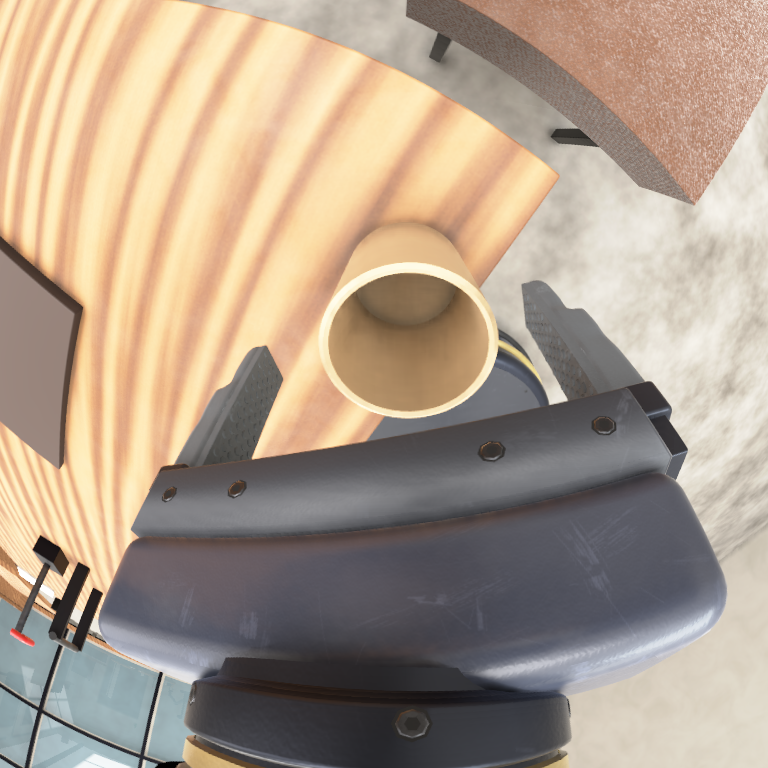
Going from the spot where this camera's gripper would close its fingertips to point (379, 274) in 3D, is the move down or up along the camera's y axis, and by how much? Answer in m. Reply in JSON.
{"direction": "up", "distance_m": 0.019}

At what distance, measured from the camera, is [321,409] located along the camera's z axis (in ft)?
0.97

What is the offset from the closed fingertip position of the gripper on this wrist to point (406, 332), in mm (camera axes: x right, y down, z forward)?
(10, -11, 79)

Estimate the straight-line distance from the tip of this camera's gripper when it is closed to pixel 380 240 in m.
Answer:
0.05

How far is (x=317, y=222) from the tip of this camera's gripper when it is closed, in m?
0.10

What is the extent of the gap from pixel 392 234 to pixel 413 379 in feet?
0.25

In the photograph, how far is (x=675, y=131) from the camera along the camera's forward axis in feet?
0.99

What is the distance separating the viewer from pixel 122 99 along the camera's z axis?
0.15 m

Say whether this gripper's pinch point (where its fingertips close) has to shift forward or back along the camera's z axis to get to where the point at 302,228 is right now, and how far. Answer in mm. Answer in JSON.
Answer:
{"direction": "forward", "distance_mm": 55}

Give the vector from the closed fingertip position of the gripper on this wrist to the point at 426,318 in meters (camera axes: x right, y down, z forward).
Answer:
(0.024, -0.021, 0.083)

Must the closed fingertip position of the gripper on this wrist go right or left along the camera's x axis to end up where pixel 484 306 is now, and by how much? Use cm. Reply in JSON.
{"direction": "right", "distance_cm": 3.5}

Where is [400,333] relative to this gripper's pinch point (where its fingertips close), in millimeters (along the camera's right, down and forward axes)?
(6, -10, 78)

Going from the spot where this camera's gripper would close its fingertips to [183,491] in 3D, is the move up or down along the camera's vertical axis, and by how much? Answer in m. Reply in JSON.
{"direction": "down", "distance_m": 0.046}

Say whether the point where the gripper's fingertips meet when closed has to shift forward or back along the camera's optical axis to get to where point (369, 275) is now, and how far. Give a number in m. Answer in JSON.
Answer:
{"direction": "back", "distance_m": 0.020}

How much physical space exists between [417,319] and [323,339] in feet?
0.33

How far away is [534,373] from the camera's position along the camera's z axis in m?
0.95

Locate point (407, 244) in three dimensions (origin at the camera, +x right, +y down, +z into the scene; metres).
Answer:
(0.010, -0.061, 0.156)

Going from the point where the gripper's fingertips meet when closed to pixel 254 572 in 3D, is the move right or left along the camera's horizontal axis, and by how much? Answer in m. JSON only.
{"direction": "left", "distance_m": 0.025}

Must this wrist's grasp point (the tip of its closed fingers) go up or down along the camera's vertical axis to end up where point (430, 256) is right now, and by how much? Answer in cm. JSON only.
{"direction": "up", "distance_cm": 3.0}

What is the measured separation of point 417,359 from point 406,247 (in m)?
0.07
